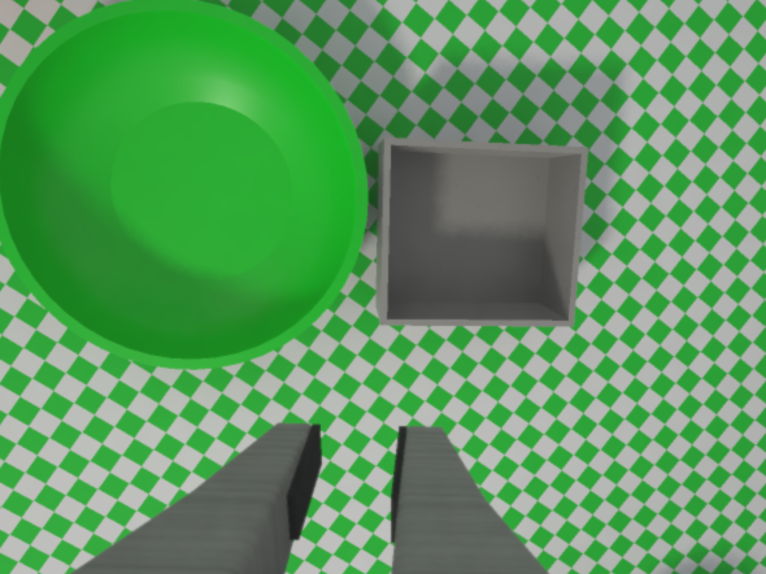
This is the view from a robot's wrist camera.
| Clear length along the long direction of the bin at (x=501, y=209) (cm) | 7.0 |
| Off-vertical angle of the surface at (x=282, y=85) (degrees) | 46 |
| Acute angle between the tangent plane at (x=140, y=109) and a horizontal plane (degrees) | 27 |
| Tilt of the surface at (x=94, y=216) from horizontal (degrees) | 28 |
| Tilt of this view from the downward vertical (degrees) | 10 |
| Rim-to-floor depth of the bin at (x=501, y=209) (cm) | 3.8 |
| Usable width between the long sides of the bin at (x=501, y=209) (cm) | 6.3 |
